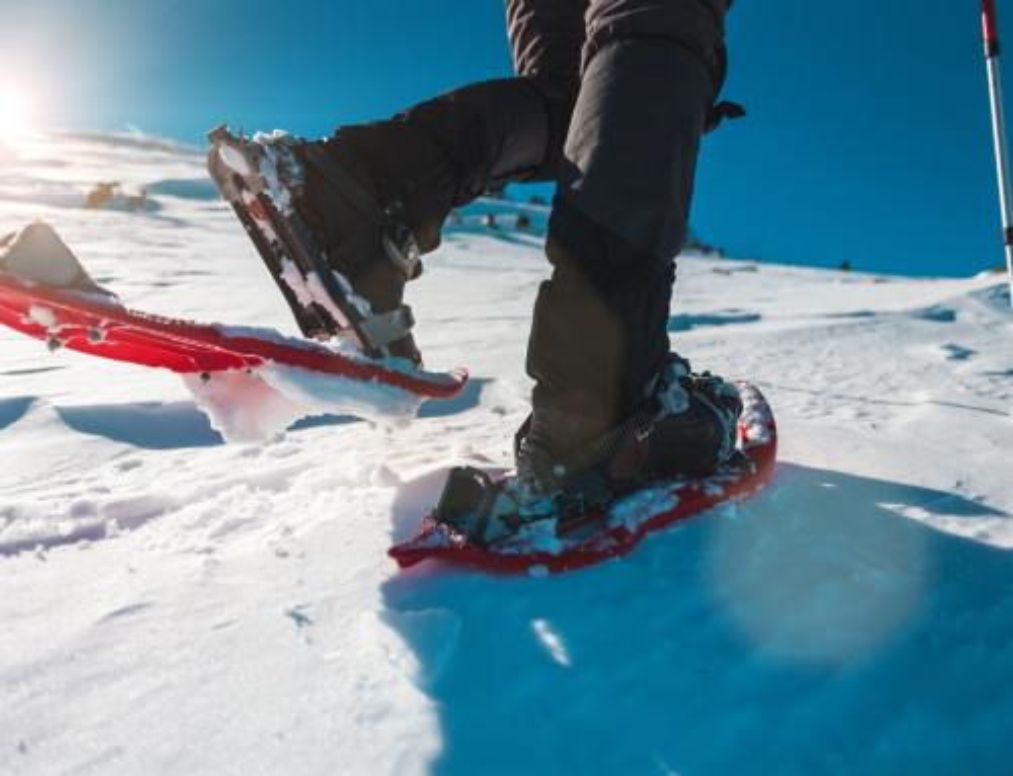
How far does the camera sit from the snowshoe deck seen at column 614, row 517 (inches)? Round it.
34
I'm trying to tell which is farther from the camera, the spot at column 732, row 586 or the black strap seen at column 345, row 183.
black strap seen at column 345, row 183
Estimate the camera's range to the spot at column 270, row 229. In inches, please. Round it.
37
Roughly how far is the spot at column 681, row 7 from the black strap seen at column 345, row 183 in the actual scene (inches)? Round it.
16
Determine whether the spot at column 681, row 7 is located at a distance greater than 73 inches from the camera. Reply YES or NO.
NO
What distance is the spot at column 390, row 142 from the camera at (inches)? Round it.
37
